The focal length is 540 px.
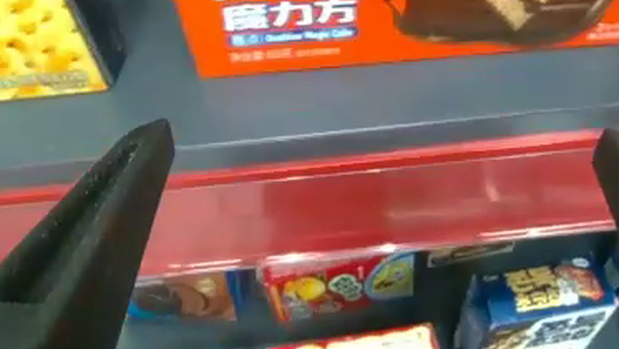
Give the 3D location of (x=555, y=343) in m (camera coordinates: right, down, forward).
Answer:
(0.204, 0.140, 0.442)

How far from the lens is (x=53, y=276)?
8.7 centimetres

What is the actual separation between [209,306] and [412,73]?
38.5 centimetres

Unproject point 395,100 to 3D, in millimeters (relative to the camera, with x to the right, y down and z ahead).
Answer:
(39, -33, 241)

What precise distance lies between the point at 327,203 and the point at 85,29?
12.6 cm

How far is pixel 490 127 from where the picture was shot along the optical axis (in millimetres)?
231

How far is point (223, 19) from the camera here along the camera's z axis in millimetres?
238

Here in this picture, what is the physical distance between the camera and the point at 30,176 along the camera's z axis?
0.768 ft

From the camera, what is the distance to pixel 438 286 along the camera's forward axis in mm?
573

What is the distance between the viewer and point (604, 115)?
0.23m

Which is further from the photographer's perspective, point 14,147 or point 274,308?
point 274,308

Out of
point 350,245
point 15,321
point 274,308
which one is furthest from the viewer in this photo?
point 274,308

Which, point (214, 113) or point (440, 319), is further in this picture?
point (440, 319)

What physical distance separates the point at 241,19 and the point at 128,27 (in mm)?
76

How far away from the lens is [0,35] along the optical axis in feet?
0.78

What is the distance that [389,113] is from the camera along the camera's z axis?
0.24 metres

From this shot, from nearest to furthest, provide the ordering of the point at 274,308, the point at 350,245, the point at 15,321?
the point at 15,321, the point at 350,245, the point at 274,308

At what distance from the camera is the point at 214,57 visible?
0.25m

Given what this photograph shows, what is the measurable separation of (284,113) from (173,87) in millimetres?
56

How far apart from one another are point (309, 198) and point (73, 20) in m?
0.12

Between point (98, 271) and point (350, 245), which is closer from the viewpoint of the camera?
point (98, 271)

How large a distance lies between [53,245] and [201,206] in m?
0.13

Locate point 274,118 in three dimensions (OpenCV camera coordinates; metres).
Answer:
(-0.015, -0.024, 0.239)
